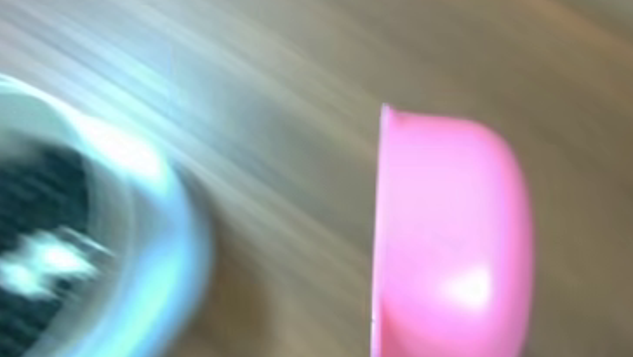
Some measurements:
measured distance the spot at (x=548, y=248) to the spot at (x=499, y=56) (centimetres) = 14.0
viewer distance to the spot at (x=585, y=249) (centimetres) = 33.8
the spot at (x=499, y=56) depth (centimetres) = 39.0
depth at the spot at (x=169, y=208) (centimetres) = 34.7
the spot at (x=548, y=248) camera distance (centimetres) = 34.2
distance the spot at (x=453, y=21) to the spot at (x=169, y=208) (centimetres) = 23.4
